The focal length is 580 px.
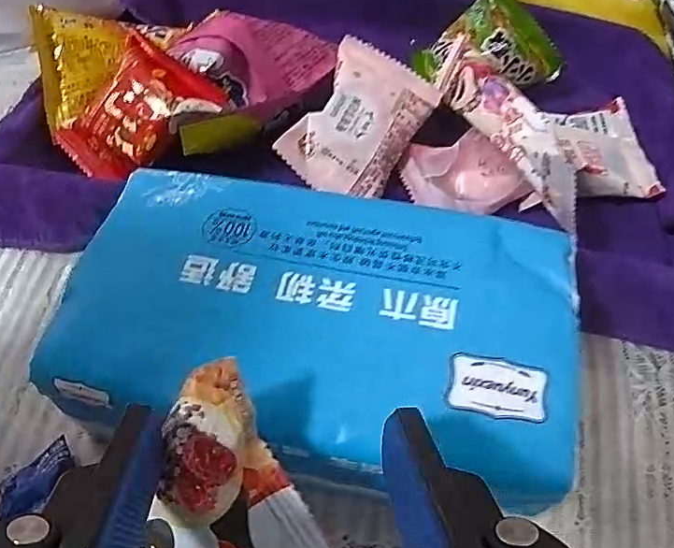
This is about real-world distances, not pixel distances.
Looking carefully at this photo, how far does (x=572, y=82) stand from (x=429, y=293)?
0.744ft

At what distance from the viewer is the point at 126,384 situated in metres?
0.145

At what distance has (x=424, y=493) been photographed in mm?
86

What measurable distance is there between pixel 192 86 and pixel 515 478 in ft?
0.616

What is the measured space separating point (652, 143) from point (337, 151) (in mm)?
165

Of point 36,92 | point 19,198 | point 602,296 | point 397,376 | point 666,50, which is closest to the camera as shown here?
point 397,376

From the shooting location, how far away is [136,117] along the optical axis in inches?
8.62

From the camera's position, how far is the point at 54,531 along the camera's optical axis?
6.9cm

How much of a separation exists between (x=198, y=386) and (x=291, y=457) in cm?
4.2

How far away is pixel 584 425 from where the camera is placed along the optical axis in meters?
0.196

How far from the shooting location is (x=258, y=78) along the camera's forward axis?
246 millimetres

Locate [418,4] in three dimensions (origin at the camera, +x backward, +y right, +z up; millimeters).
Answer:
(-329, 54, 167)

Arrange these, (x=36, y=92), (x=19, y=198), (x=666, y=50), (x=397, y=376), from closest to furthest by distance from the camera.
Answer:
(x=397, y=376), (x=19, y=198), (x=36, y=92), (x=666, y=50)

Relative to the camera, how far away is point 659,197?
0.241 m

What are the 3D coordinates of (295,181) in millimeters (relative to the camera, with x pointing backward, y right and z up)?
(-252, -18, 41)

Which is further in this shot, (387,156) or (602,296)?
(387,156)

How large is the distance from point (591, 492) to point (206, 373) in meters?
0.147

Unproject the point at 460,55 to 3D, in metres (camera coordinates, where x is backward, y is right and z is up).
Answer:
(-0.269, 0.064, 0.108)

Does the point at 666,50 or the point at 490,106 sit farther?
the point at 666,50

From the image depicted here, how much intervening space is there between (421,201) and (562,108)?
0.392ft

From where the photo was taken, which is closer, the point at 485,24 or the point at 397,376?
the point at 397,376

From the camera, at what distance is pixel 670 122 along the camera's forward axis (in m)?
0.254

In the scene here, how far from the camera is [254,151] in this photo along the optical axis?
25.9 cm
